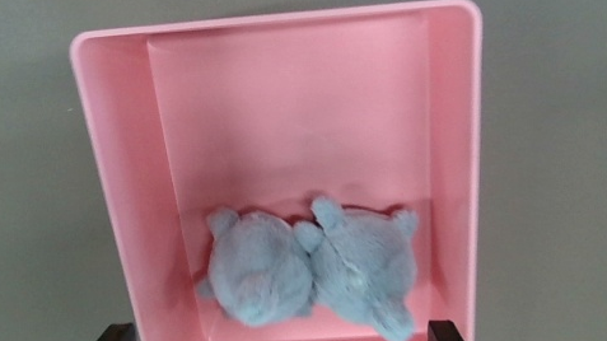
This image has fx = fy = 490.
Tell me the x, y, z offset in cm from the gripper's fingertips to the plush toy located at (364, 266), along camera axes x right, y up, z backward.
4.8, -2.7, -20.4
